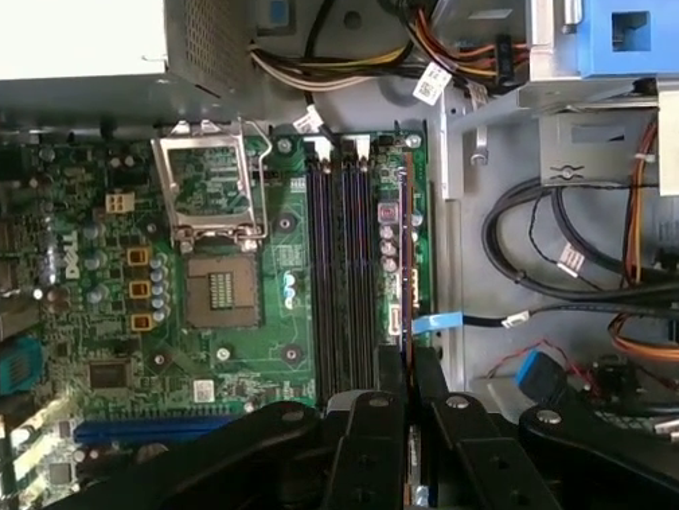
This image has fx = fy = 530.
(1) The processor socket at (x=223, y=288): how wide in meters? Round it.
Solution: ~0.04 meters.
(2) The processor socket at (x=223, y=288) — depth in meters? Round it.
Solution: ~0.30 meters.
